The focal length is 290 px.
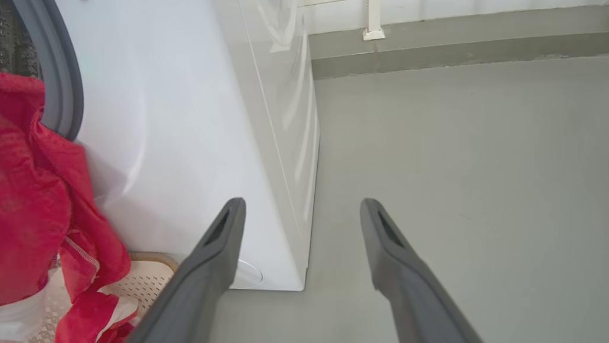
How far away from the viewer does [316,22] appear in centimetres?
115.4

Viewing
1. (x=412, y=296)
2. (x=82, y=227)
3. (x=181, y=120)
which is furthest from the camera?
(x=82, y=227)

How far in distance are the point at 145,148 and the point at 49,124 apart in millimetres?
112

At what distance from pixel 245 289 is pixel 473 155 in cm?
56.7

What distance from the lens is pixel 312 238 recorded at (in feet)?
1.820

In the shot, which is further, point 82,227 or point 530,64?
point 530,64

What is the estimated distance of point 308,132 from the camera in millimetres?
559

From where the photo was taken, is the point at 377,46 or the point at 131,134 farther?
the point at 377,46

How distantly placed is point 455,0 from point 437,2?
0.213 feet

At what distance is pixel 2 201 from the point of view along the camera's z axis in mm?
253

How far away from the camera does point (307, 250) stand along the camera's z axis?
497 millimetres

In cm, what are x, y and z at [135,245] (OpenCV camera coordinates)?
(-23.9, 10.5, 39.6)

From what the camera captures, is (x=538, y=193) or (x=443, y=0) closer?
(x=538, y=193)

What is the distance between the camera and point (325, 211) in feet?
1.968

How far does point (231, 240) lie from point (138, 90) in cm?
21.0

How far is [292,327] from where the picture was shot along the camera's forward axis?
43.7cm

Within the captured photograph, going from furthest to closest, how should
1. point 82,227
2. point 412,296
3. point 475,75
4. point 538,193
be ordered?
1. point 475,75
2. point 538,193
3. point 82,227
4. point 412,296

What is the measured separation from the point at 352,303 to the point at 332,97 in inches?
26.93

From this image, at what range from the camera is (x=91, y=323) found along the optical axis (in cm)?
33.8

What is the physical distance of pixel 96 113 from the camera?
270 millimetres

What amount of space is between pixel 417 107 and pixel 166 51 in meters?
0.772

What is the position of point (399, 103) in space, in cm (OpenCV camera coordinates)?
(27.8, -19.9, 87.3)

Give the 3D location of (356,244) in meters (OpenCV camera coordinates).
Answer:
(0.096, 0.135, 0.535)
